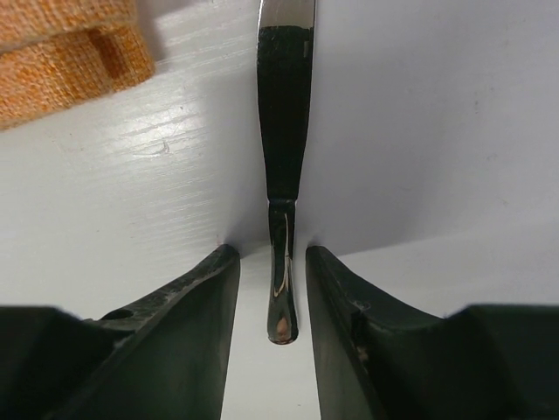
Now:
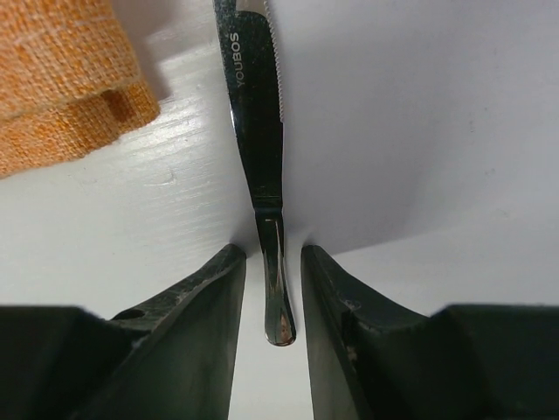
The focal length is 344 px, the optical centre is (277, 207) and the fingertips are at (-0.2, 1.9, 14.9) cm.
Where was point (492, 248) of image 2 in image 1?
[494, 251]
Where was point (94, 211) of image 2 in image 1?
[79, 182]
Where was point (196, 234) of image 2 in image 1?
[186, 213]
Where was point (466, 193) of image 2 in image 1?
[472, 191]
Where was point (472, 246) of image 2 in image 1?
[476, 249]
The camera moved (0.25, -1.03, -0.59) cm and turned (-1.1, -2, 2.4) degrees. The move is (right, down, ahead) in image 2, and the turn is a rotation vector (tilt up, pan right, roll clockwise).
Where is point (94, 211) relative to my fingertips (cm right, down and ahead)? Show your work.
Match in image 1: (79, 182)
Lens distortion: small
Corrected for the turn = (79, 182) rotated by (1.1, 2, -2.4) degrees = (93, 184)
Disparity in y = 184 - 211 = -27 px
Pixels from centre = 184 - 207 = -23 px
Depth = (focal length · move down - pixels from centre · move ahead) / disparity = (344 · (-1.03) - (-23) · (-0.59)) / (-27) = (-354.32 - 13.57) / (-27) = -367.89 / (-27) = 13.6 cm
Right of the camera = (x - centre x) · depth / focal length = (94 - 277) · 13.6 / 344 = -7.2 cm
Down from the camera = (y - centre y) · depth / focal length = (211 - 207) · 13.6 / 344 = 0.2 cm
From the fingertips = (right, down, depth) - fingertips = (-7.2, 0.2, 13.6) - (-0.2, 1.9, 14.9) = (-7.0, -1.7, -1.3) cm
Would closing now pinch that exact spot? no
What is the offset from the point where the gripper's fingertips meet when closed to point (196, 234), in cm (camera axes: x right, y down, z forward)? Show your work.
Match in image 1: (186, 213)
Lens distortion: small
Corrected for the turn = (186, 213) rotated by (1.1, 2, -2.4) degrees = (199, 210)
Disparity in y = 210 - 234 = -24 px
Pixels from centre = 210 - 207 = 3 px
Depth = (focal length · move down - pixels from centre · move ahead) / disparity = (344 · (-1.03) - 3 · (-0.59)) / (-24) = (-354.32 - (-1.77)) / (-24) = -352.55 / (-24) = 14.7 cm
Right of the camera = (x - centre x) · depth / focal length = (196 - 277) · 14.7 / 344 = -3.5 cm
Down from the camera = (y - centre y) · depth / focal length = (234 - 207) · 14.7 / 344 = 1.2 cm
From the fingertips = (right, down, depth) - fingertips = (-3.5, 1.2, 14.7) - (-0.2, 1.9, 14.9) = (-3.3, -0.7, -0.2) cm
Would closing now pinch that exact spot? maybe
